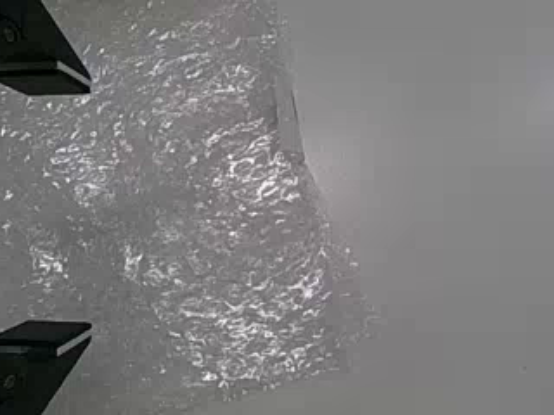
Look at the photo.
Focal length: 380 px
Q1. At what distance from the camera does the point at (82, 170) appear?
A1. 211 mm.

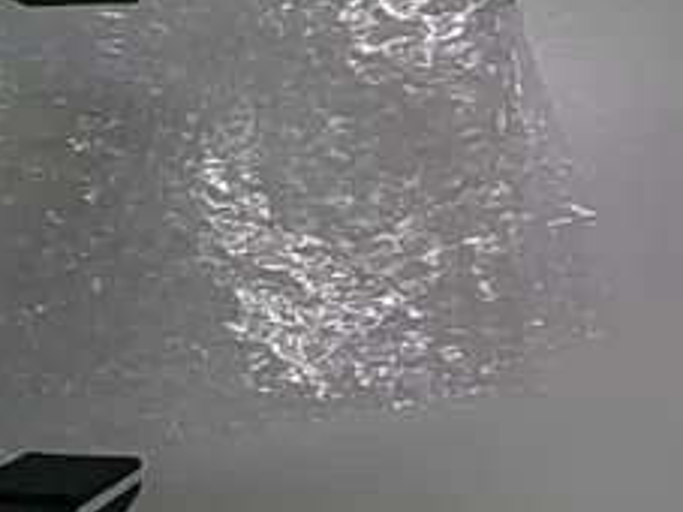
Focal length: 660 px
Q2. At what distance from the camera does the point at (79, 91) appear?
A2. 208 mm.

